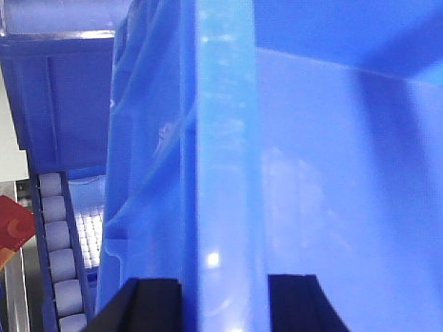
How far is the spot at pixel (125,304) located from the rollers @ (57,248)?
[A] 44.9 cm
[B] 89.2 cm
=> A
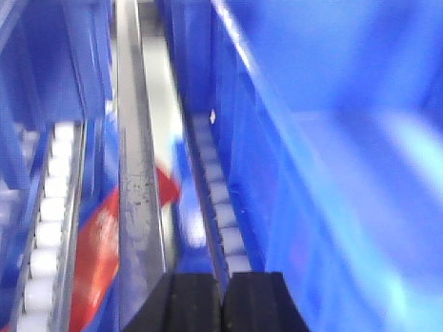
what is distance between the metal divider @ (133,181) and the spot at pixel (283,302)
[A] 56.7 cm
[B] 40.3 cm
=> B
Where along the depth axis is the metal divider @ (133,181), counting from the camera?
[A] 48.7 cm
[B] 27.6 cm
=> A
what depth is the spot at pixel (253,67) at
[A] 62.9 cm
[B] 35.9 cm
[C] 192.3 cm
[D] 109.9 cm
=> B
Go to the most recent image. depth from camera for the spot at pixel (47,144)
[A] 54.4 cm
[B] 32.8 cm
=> A
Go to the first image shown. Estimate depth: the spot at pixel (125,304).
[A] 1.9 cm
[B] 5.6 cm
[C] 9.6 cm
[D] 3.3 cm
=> C
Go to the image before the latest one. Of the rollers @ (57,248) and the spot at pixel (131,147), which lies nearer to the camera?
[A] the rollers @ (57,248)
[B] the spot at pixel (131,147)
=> B
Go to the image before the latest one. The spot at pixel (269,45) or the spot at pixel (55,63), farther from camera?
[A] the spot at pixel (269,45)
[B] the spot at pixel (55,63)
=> B
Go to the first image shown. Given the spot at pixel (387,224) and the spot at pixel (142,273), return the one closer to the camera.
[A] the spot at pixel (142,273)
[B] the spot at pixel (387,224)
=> A
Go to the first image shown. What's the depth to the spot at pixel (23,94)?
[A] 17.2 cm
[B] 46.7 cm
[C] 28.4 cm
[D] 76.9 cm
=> B
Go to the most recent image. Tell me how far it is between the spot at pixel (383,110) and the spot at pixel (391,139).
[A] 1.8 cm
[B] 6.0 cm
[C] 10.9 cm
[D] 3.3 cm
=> B
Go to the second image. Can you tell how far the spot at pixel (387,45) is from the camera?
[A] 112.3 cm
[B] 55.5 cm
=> B
